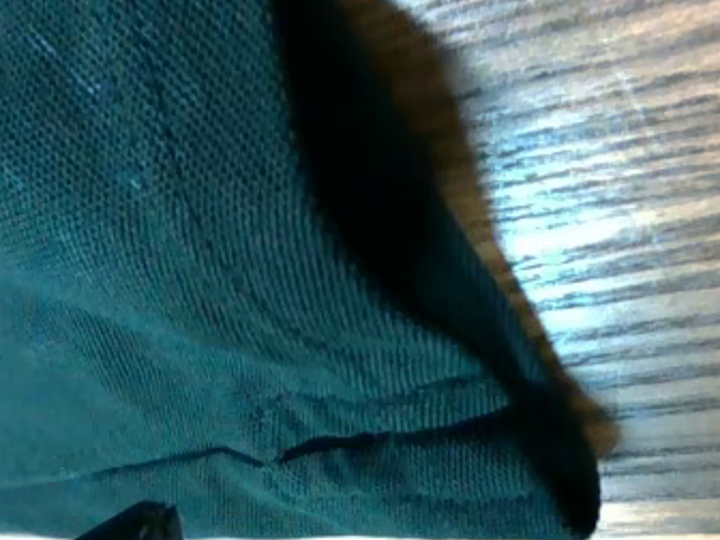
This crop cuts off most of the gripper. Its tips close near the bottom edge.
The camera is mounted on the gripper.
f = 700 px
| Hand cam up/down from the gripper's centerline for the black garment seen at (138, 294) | Up |
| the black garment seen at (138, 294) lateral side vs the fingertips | Left |
